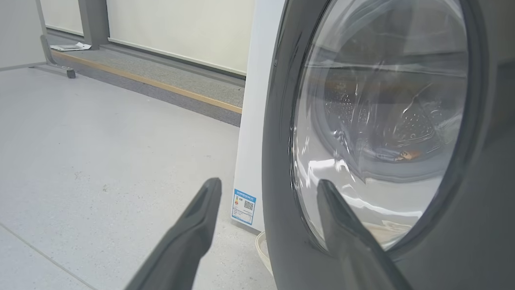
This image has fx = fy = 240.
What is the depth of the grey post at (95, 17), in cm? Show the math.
True size ≈ 16.1 cm
Edges: (81, 19), (107, 16)
Size in pixels = sqrt((107 - 81)^2 + (19 - 16)^2) = 26 px
Distance from the camera = focal length * true size / size in pixels = 240 * 16.1 / 26 = 148.6 cm
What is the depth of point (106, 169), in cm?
88.6
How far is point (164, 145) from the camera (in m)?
1.109
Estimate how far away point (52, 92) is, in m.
1.313
